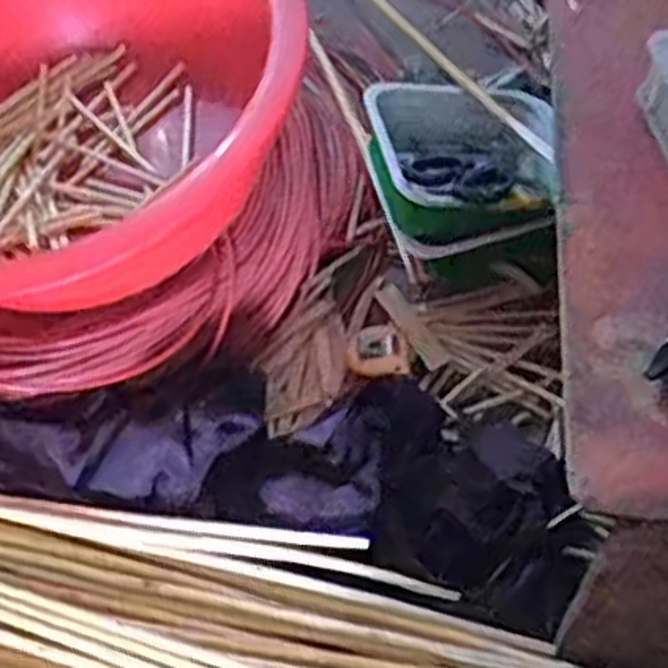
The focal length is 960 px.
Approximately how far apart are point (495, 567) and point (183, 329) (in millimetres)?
304

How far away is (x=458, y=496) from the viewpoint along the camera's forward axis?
2.389 feet

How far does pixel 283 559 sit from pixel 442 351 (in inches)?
9.92

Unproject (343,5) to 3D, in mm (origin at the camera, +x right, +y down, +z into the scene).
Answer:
(11, -411, 1191)

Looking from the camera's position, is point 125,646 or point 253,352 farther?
point 253,352

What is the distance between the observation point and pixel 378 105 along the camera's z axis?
0.900 metres

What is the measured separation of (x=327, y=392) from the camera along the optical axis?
33.55 inches

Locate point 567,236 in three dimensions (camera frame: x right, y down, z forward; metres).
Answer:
(0.155, -0.066, 0.649)

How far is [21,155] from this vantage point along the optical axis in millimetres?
883

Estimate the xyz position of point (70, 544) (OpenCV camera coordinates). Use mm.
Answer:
(-197, 156, 710)

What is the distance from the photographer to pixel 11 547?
708 mm

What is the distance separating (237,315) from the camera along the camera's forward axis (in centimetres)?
81.2

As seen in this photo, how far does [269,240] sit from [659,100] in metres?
0.340

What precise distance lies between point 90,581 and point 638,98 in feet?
1.763

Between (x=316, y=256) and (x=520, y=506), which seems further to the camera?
(x=316, y=256)

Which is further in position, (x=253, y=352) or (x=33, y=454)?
(x=253, y=352)

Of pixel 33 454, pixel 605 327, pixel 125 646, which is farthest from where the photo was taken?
pixel 33 454

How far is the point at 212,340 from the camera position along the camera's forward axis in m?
0.788

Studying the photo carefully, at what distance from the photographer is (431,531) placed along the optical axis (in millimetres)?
717

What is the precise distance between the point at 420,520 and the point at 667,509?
22.3 cm

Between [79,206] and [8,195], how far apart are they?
0.243ft

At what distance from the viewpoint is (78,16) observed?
3.023 feet

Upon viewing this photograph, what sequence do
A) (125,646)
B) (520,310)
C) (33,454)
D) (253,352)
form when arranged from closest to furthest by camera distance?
1. (125,646)
2. (33,454)
3. (253,352)
4. (520,310)
